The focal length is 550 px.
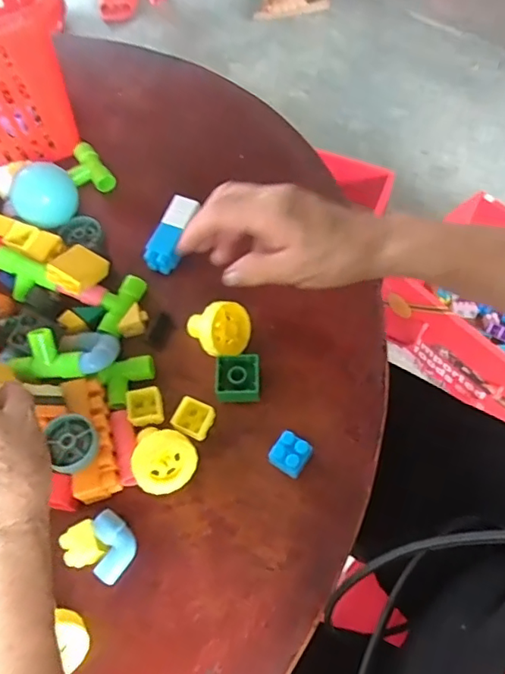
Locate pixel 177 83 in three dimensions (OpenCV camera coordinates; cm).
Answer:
(-8.6, -29.0, 62.2)

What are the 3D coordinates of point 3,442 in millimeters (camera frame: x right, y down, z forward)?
(-129, 55, 282)

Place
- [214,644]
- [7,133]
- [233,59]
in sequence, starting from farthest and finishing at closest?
[233,59]
[7,133]
[214,644]

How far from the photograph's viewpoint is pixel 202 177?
1.854ft

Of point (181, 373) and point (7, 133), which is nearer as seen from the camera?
point (181, 373)

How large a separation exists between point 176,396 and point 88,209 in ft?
0.760

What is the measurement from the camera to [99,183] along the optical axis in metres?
0.549

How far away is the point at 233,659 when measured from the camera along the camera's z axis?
0.342 meters

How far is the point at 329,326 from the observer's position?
442mm

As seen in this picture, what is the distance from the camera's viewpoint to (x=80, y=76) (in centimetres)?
63.3

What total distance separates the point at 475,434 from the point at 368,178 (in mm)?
718

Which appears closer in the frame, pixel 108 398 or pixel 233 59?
pixel 108 398

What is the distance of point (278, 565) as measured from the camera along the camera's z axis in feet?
1.197

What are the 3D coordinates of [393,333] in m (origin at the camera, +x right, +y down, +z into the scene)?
(0.267, -0.007, 1.030)

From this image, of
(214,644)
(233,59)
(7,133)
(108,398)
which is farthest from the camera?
(233,59)

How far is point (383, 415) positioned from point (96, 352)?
225mm

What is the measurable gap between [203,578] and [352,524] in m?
0.108

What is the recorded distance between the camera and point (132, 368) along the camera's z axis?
43.0 cm

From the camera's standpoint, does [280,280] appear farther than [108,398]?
No

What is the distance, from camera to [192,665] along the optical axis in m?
0.342

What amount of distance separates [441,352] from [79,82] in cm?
67.9

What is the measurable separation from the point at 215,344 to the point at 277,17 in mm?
1648

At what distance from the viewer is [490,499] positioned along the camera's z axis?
17.56 inches
